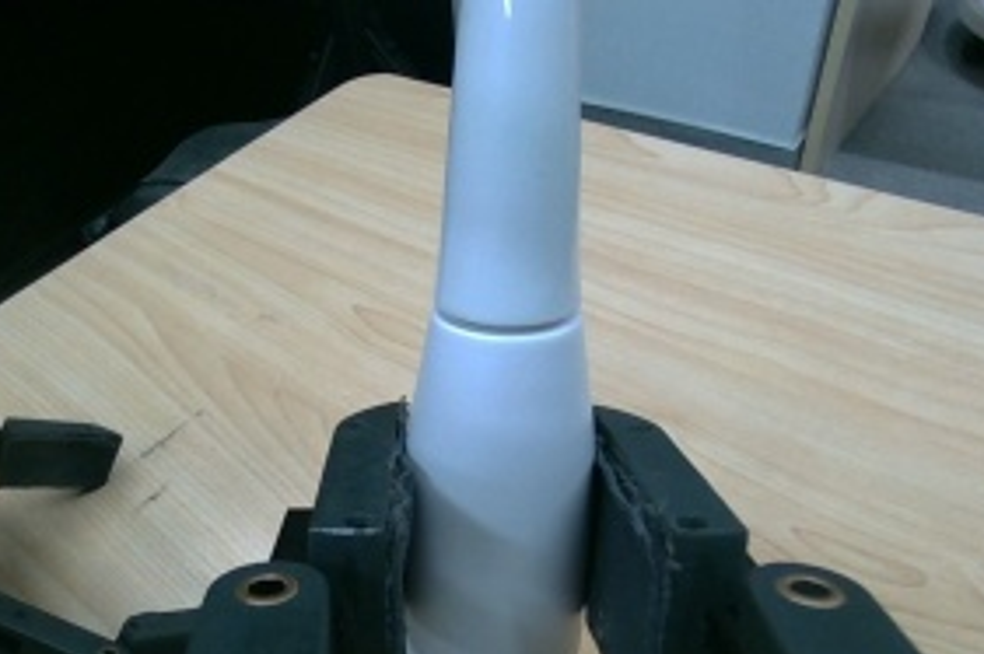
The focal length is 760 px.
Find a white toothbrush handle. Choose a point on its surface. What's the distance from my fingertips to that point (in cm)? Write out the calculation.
Where the fingertips would meet: pixel (486, 463), depth ≈ 11.2 cm
White toothbrush handle: pixel (499, 459), depth ≈ 8.4 cm
Ahead = object depth - fingertip depth = 8.4 - 11.2 = -2.8 cm
Right of the fingertips ≈ -0.1 cm
Down from the fingertips ≈ -0.2 cm
Straight-line distance = sqrt(ahead^2 + right^2 + down^2) = sqrt((-2.8)^2 + (-0.1)^2 + (-0.2)^2) = 2.8 cm
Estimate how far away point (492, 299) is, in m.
0.080
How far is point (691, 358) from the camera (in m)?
0.285
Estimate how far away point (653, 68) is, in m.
1.317
